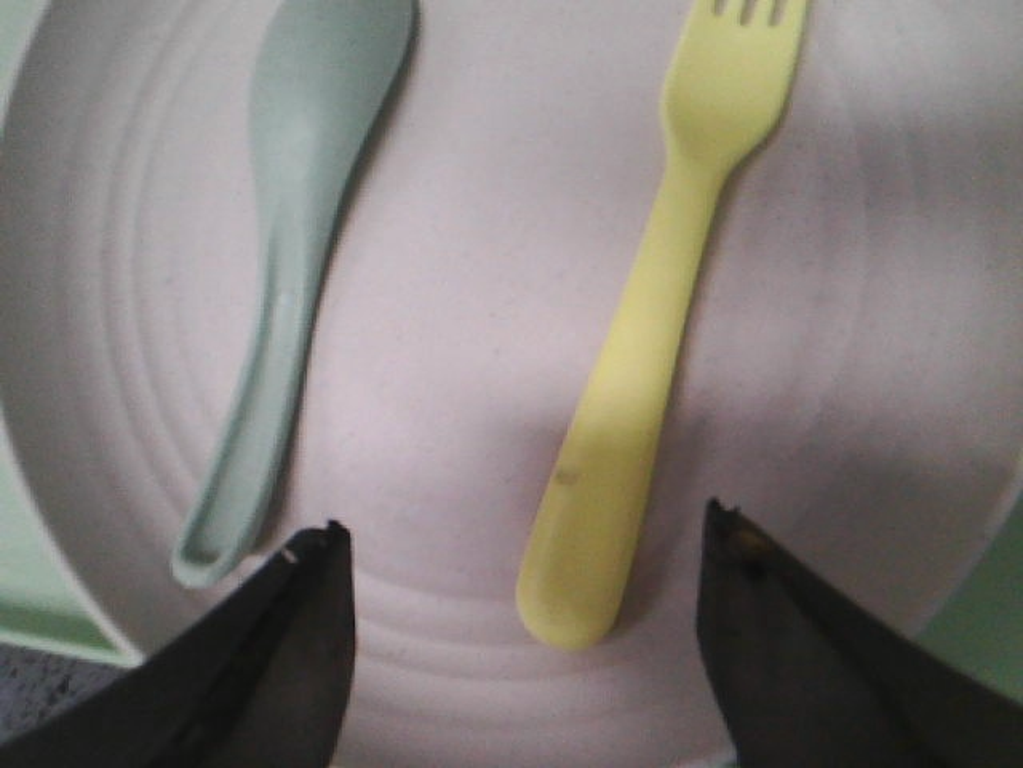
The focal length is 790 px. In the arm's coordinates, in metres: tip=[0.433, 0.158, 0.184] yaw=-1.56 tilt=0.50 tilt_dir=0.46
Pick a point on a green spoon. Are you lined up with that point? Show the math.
Green spoon: at (331, 56)
Spot straight below the gripper: (578, 539)
Offset right in the picture ≈ -0.049 m
Offset up in the picture ≈ 0.105 m
Picture right, in the arm's axes = (cos(yaw), sin(yaw)) = (cos(-1.56), sin(-1.56)) = (0.011, -1.000)
Picture up, in the arm's axes = (-sin(yaw), cos(yaw)) = (1.000, 0.011)
Move = offset right × picture right + offset up × picture up = -0.049 × (0.011, -1.000) + 0.105 × (1.000, 0.011) = (0.104, 0.050) m
Target = tip + move = (0.433, 0.158) + (0.104, 0.050) = (0.537, 0.208) m
Distance to move = √(0.104² + 0.050²) = 0.115 m
Lined up (within 0.02 m)? 0.115 ≥ 0.02, so no
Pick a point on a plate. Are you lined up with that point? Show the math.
Plate: at (851, 375)
Spot straight below the gripper: (578, 539)
Offset right in the picture ≈ 0.055 m
Offset up in the picture ≈ 0.032 m
Picture right, in the arm's axes = (cos(yaw), sin(yaw)) = (cos(-1.56), sin(-1.56)) = (0.011, -1.000)
Picture up, in the arm's axes = (-sin(yaw), cos(yaw)) = (1.000, 0.011)
Move = offset right × picture right + offset up × picture up = 0.055 × (0.011, -1.000) + 0.032 × (1.000, 0.011) = (0.033, -0.055) m
Target = tip + move = (0.433, 0.158) + (0.033, -0.055) = (0.466, 0.103) m
Distance to move = √(0.033² + (-0.055)²) = 0.064 m
Lined up (within 0.02 m)? 0.064 ≥ 0.02, so no
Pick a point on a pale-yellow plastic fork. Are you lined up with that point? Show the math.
Pale-yellow plastic fork: at (732, 64)
Spot straight below the gripper: (578, 539)
Offset right in the picture ≈ 0.035 m
Offset up in the picture ≈ 0.098 m
Picture right, in the arm's axes = (cos(yaw), sin(yaw)) = (cos(-1.56), sin(-1.56)) = (0.011, -1.000)
Picture up, in the arm's axes = (-sin(yaw), cos(yaw)) = (1.000, 0.011)
Move = offset right × picture right + offset up × picture up = 0.035 × (0.011, -1.000) + 0.098 × (1.000, 0.011) = (0.098, -0.034) m
Target = tip + move = (0.433, 0.158) + (0.098, -0.034) = (0.531, 0.124) m
Distance to move = √(0.098² + (-0.034)²) = 0.104 m
Lined up (within 0.02 m)? 0.104 ≥ 0.02, so no
